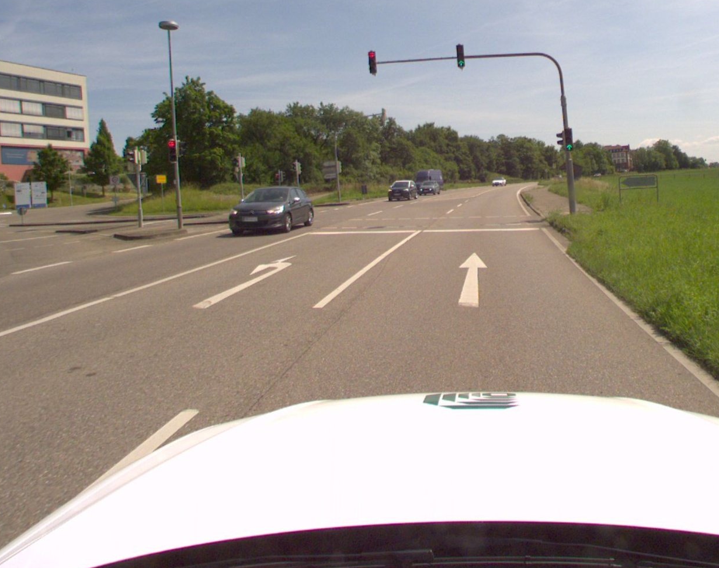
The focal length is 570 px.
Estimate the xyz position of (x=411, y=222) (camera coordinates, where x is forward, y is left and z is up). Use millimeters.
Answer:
(20751, -1988, 2239)

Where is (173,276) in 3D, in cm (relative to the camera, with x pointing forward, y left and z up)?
(1036, 301, 20)

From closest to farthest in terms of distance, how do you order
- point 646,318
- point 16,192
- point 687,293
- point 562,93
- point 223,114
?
point 687,293 < point 646,318 < point 562,93 < point 223,114 < point 16,192

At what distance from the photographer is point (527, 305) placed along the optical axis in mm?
6647

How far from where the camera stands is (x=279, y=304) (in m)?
7.58

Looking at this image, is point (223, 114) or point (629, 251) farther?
point (223, 114)

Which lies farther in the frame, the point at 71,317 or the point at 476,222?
the point at 476,222

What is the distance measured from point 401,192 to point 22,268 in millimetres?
32258

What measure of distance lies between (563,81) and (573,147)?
2485 mm

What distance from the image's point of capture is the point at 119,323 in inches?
277

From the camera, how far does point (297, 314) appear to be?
272 inches

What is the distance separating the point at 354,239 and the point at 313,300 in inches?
300

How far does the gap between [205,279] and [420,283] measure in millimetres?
3567

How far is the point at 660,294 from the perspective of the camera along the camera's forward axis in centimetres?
560

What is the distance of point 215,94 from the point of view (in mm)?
64107

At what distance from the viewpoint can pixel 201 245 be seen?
1577 cm

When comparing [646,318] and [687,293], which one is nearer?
[687,293]

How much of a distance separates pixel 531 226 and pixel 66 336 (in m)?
13.3

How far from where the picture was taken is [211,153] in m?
62.1

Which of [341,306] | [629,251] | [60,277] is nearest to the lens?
[341,306]

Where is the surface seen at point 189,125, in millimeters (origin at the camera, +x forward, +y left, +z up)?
(63261, 17857, 17072)

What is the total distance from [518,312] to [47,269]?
10209 mm

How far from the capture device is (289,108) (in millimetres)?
77721
